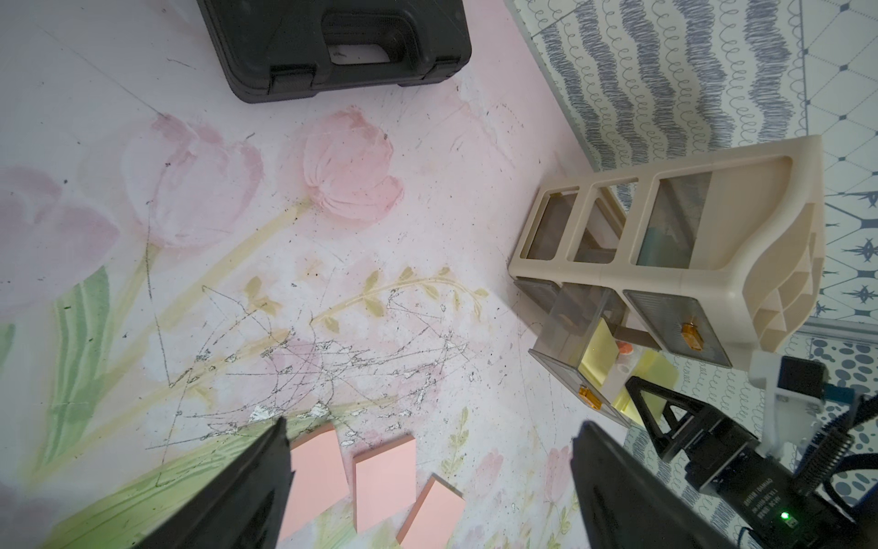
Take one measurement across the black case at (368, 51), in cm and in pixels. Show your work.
Physical size ≈ 22.8 cm
Edge pixels: (216, 51), (471, 51)
Size in pixels = 471 − 216 = 255 px
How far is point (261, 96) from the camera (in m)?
0.25
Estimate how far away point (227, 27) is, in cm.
20.5
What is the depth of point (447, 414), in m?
0.42
